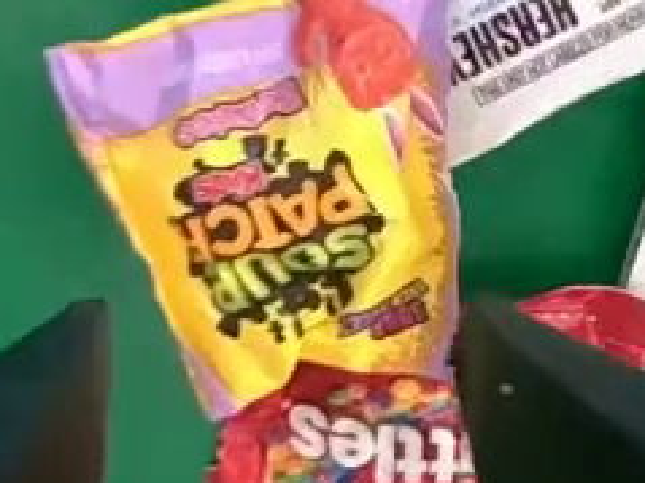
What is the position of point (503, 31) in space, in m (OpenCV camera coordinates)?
(0.034, -0.040, 0.171)

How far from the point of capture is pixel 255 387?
169 millimetres

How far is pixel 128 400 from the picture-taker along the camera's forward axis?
0.614ft

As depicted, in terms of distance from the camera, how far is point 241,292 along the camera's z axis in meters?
0.16

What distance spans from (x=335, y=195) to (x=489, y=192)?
0.04 meters

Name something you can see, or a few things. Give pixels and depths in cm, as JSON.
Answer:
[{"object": "red packet", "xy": [357, 468], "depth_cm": 18.6}, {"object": "yellow packet", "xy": [276, 184], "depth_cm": 15.9}]

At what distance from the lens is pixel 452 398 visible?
18.1cm

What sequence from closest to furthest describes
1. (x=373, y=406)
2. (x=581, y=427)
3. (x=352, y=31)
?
(x=581, y=427) → (x=352, y=31) → (x=373, y=406)

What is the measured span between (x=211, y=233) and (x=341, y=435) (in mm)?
53

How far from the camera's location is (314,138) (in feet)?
0.52

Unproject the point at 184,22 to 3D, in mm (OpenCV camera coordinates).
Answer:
(-26, -42, 164)

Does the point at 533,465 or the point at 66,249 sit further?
the point at 66,249

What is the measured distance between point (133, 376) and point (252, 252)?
0.149 feet

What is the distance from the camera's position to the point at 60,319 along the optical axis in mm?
91

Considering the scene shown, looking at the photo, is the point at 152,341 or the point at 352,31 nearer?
the point at 352,31

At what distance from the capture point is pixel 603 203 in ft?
0.62

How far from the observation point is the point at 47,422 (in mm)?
72
